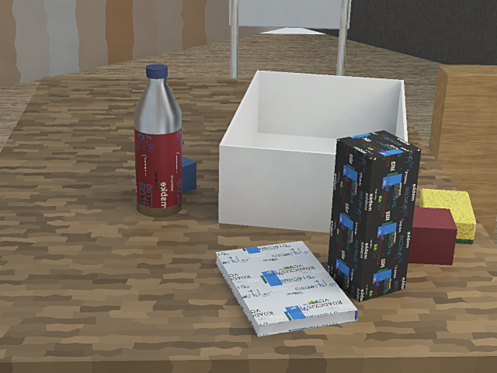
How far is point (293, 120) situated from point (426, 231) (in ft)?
1.617

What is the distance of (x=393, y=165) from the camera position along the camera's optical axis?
97.1 centimetres

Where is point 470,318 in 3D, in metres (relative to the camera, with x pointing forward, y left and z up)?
(1.002, -0.264, -0.157)

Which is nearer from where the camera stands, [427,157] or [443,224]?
[443,224]

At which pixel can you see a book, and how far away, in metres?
(284, 288), 1.025 metres

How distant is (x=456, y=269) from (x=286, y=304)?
26.0 cm

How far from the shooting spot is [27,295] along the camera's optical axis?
3.359 feet

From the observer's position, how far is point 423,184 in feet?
4.476

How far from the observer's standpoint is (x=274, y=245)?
112.7cm

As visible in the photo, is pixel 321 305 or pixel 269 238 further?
pixel 269 238

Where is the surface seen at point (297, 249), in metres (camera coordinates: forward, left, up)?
(1.119, -0.065, -0.083)

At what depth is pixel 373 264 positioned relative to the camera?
1016mm

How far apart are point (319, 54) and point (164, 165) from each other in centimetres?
416.4

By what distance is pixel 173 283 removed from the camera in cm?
106.0

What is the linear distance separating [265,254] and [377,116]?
0.506m

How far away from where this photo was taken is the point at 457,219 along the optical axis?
1.170 m

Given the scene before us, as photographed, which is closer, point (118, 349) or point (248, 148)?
point (118, 349)

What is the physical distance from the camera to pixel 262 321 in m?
0.958
